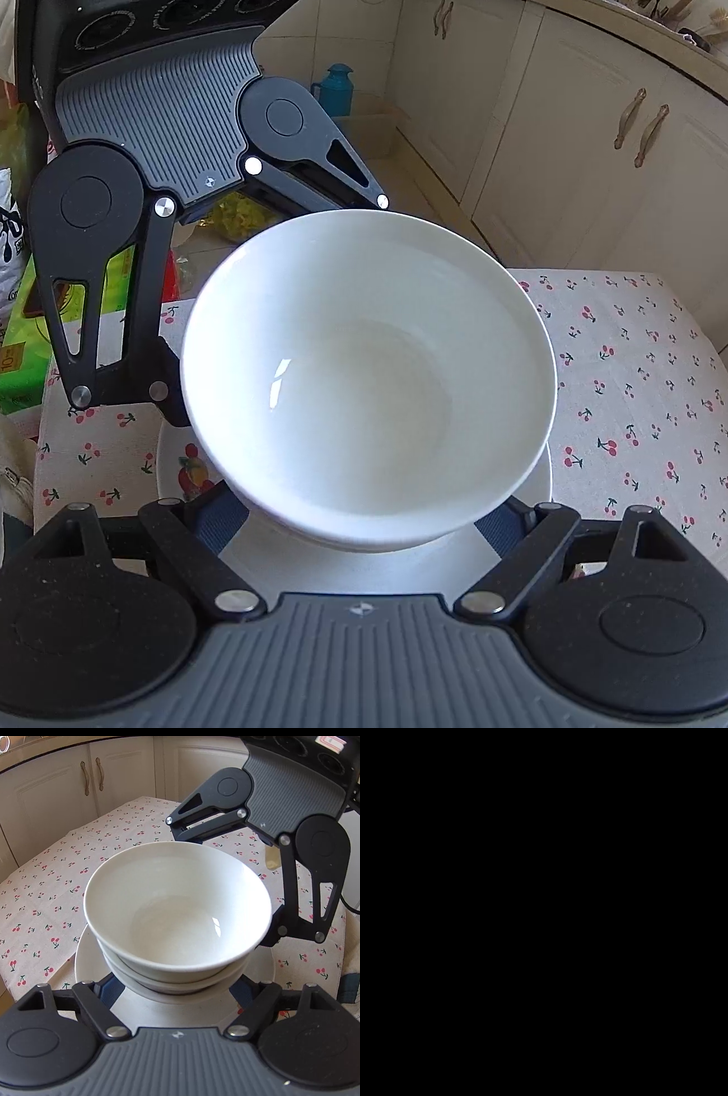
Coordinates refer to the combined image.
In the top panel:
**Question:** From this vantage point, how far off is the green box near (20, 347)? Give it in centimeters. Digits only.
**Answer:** 44.6

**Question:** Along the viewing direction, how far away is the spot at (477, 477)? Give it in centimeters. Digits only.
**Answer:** 10.3

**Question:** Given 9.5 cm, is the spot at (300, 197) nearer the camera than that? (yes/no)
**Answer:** no

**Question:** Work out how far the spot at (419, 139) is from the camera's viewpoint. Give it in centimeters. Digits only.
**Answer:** 133.0

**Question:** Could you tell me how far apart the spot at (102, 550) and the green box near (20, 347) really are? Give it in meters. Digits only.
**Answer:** 0.589

